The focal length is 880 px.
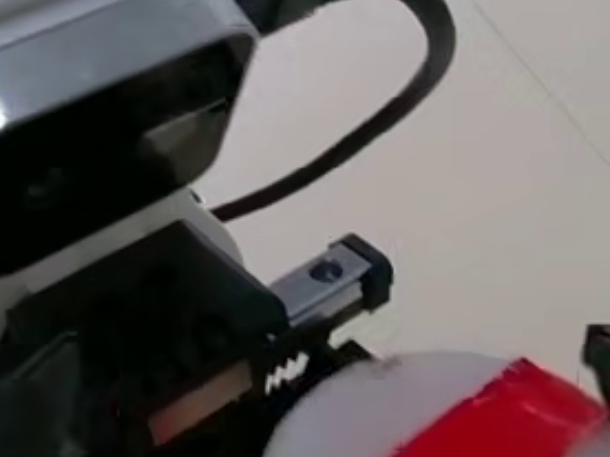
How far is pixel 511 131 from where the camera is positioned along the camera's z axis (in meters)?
0.462

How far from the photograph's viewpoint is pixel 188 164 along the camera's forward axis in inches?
5.09

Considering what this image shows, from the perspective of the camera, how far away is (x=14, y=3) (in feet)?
0.310

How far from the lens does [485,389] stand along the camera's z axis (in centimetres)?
9.0

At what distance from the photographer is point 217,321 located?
0.131 metres

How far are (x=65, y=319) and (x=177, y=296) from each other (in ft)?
0.057

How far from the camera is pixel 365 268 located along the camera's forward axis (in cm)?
14.9

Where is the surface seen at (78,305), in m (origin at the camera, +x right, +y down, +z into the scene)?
(-0.035, 0.012, 0.132)

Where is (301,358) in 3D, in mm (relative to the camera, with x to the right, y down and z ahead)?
(-1, 22, 145)

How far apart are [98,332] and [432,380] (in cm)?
5.7

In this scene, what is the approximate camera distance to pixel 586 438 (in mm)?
86

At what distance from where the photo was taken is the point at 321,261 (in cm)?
15.1

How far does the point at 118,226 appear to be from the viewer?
0.454 ft

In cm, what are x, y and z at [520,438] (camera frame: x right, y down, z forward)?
(2.1, 2.0, 8.5)
